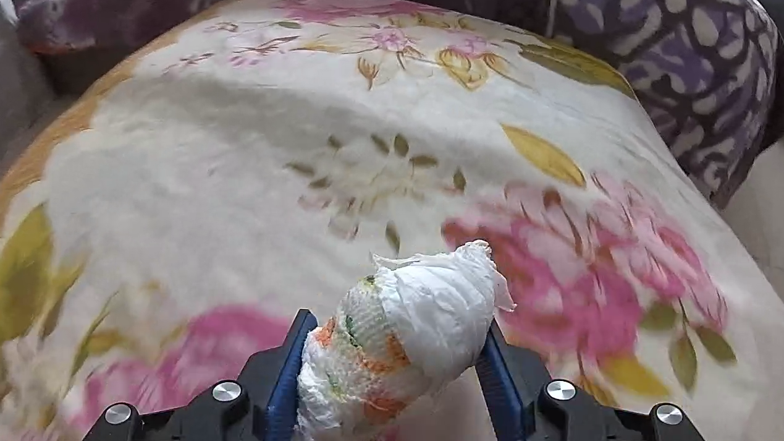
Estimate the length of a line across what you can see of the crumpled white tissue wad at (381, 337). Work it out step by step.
Actual size ~ 3.4 cm
Endpoints: (346, 293), (428, 396)
Size in the image = sqrt((428 - 346)**2 + (396 - 293)**2) = 132 px
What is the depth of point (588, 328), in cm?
13.3
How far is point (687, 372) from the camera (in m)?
0.116
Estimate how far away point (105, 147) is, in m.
0.214
